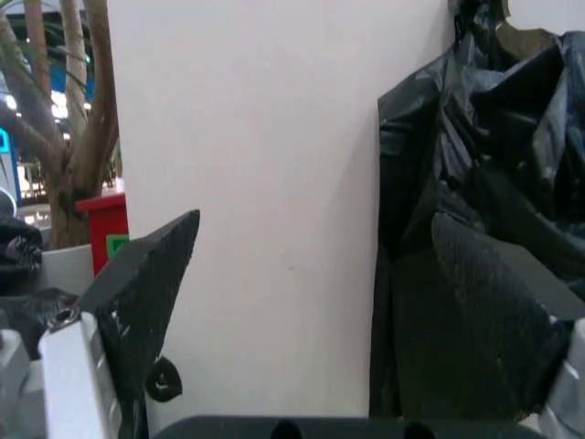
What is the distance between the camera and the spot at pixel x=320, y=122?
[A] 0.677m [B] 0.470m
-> [B] 0.470m
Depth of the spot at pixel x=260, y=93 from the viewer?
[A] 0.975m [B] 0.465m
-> [B] 0.465m
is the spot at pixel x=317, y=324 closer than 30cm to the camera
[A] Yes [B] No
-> [B] No
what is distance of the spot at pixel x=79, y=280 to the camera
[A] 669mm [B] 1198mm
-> [A] 669mm
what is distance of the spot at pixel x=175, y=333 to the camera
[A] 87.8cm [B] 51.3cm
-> [B] 51.3cm
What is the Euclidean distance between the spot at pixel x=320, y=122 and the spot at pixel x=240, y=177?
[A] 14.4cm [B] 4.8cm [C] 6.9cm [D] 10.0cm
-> [A] 14.4cm
